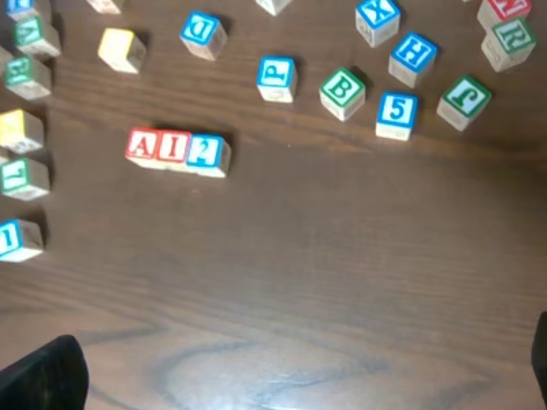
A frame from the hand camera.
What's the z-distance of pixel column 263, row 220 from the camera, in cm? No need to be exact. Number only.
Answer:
41
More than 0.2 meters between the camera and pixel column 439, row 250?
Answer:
Yes.
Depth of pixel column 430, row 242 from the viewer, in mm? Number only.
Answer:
374
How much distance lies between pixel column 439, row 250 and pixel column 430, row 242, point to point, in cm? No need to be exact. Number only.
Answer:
1
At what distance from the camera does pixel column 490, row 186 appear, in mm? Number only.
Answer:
373
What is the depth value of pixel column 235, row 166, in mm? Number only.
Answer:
422
